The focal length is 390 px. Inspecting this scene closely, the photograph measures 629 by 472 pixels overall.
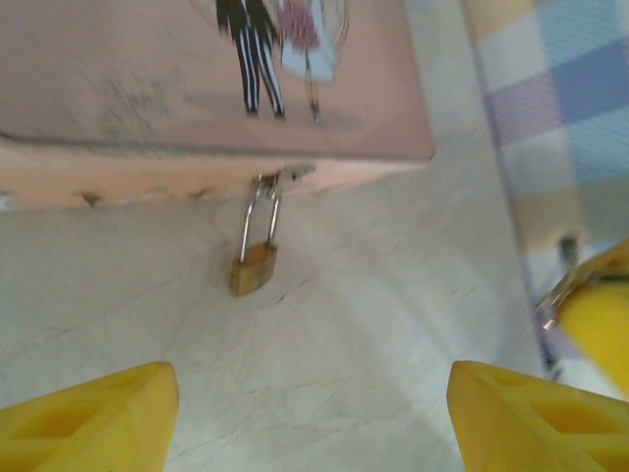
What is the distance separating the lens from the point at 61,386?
0.563 ft

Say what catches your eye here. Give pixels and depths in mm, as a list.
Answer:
- checked wall [560, 98]: 559 mm
- padlock [254, 270]: 225 mm
- clasp [280, 177]: 191 mm
- pink tin [128, 108]: 125 mm

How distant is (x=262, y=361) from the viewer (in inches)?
9.63

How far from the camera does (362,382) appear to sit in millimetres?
302

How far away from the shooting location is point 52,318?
17.3cm

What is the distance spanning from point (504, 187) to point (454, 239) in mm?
197

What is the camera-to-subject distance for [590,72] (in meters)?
0.530

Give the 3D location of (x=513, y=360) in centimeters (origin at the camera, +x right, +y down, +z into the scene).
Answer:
(26.5, 16.0, 49.6)

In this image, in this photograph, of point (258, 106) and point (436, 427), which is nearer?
point (258, 106)

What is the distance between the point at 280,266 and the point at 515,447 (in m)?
0.208

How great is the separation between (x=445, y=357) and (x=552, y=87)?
445mm

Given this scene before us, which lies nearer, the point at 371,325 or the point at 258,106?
the point at 258,106

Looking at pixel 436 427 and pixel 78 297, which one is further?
pixel 436 427

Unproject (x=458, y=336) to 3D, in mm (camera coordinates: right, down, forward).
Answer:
(161, 107, 412)

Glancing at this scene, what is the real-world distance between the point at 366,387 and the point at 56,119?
0.274 metres

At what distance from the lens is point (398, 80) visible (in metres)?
0.243

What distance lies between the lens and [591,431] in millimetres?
66

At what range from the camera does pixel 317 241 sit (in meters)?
0.293
